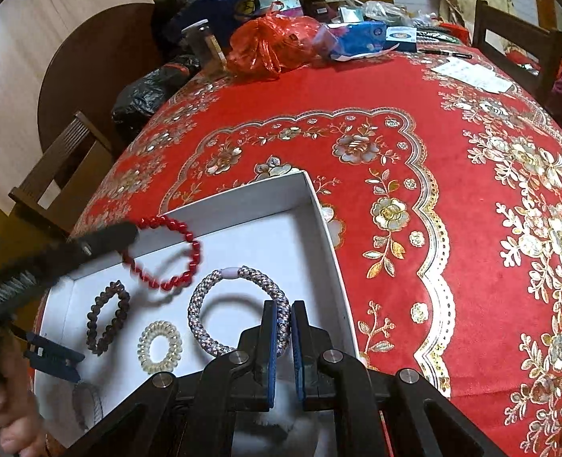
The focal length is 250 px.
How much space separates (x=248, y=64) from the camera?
0.42 meters

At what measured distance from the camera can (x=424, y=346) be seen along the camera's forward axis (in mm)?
109

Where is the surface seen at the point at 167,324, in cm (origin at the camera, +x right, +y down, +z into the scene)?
(-8.6, 7.1, 16.2)

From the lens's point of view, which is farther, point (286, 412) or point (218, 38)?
point (218, 38)

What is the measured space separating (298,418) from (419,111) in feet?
1.01

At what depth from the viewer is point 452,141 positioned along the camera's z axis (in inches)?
7.56

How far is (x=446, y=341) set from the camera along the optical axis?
4.15 inches

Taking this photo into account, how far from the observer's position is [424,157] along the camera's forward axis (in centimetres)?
18.9

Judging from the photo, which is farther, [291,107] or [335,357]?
[291,107]

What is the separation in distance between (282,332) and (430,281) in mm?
96

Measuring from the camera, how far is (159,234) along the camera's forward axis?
205mm

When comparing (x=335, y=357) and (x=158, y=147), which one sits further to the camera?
(x=158, y=147)

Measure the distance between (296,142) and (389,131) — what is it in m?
0.10

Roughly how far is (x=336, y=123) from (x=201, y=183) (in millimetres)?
166

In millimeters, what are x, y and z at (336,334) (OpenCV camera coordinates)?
(31, 60, 128)

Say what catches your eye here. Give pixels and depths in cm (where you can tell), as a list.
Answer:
- silver-blue braided bracelet (204, 289)
- red plastic bag (271, 42): 39.1 cm
- clear spiral hair tie (159, 346)
- white box (273, 238): 18.3 cm
- jar (202, 40): 47.3 cm
- dark bead bracelet (106, 317)

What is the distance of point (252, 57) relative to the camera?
1.351ft

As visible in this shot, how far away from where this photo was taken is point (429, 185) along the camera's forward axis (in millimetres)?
171
